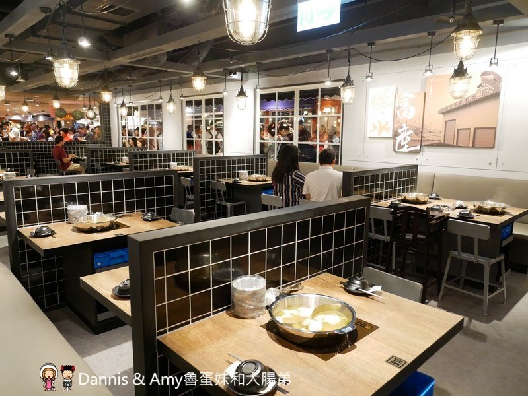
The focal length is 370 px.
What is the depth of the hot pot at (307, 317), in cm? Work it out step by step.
Edge pixels: (270, 319), (356, 319)
True size: about 33.8 cm
Size in pixels = 356 - 270 = 86 px
Distance from the camera = focal length * true size / size in pixels = 370 * 33.8 / 86 = 145.4 cm
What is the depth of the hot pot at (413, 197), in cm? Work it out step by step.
Edge pixels: (400, 196), (428, 199)
True size: about 32.1 cm
Size in pixels = sqrt((428 - 400)^2 + (199 - 196)^2) = 28 px
Distance from the camera = focal length * true size / size in pixels = 370 * 32.1 / 28 = 424.2 cm
